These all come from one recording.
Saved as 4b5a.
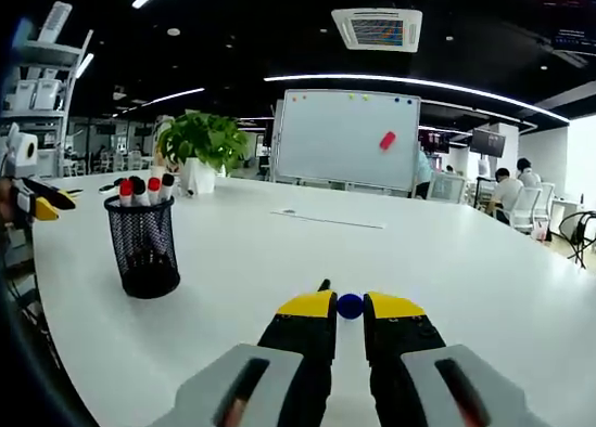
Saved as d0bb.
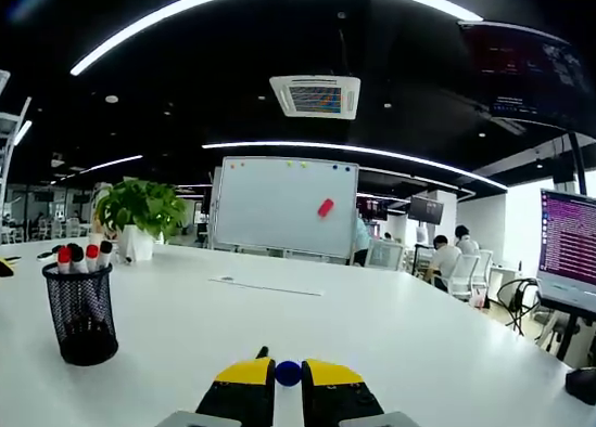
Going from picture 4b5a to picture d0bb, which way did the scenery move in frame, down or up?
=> down
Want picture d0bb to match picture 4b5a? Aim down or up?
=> down
